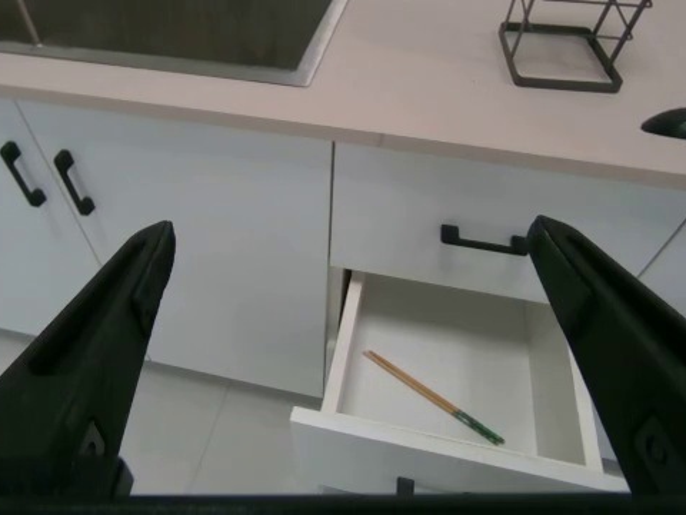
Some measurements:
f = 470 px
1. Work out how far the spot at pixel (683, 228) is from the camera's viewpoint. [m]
0.512 m, roughly.
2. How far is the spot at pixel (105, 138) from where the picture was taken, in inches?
22.0 in from the camera.
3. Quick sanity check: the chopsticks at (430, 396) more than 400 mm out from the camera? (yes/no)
Yes.
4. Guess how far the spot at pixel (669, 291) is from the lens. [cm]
About 58.4 cm.
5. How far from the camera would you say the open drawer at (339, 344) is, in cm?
About 62.3 cm.
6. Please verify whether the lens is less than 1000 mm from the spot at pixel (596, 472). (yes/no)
Yes.
